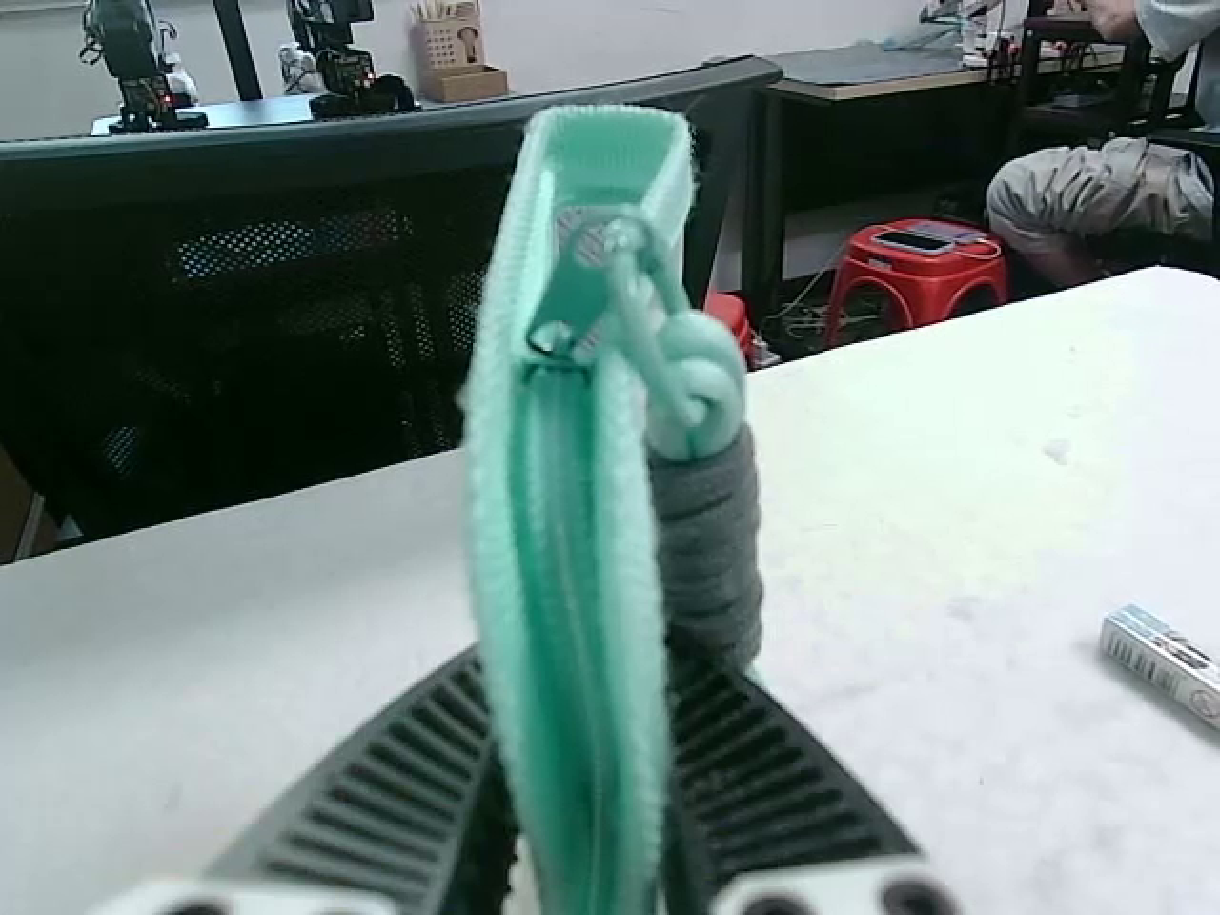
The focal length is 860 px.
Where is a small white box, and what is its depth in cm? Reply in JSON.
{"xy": [1163, 660], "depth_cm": 33.1}
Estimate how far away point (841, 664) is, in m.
0.364
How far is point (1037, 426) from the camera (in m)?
0.521
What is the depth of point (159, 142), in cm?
38.9
